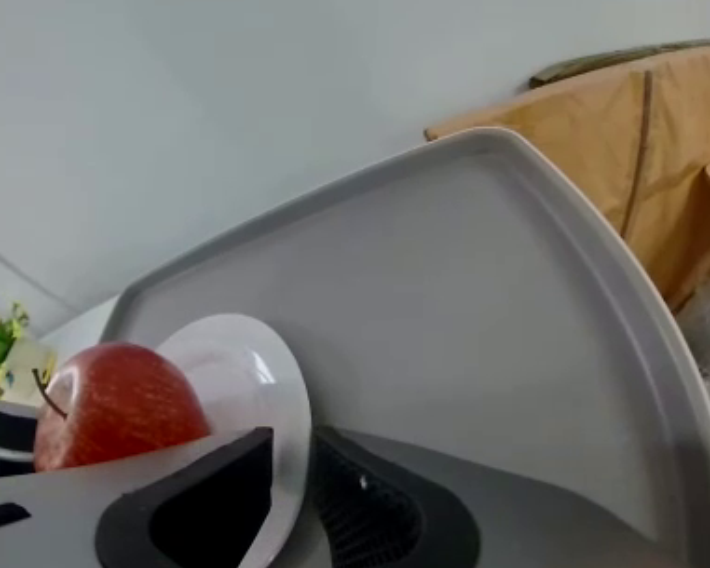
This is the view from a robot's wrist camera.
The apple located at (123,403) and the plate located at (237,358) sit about 64 millimeters from each other.
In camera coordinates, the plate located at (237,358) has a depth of 143 millimeters.
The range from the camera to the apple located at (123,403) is 90 millimeters.
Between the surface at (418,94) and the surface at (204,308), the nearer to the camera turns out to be the surface at (204,308).
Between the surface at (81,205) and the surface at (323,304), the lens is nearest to the surface at (323,304).
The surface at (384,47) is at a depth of 293 millimeters.
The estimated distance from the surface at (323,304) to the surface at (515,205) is 119 millimeters.
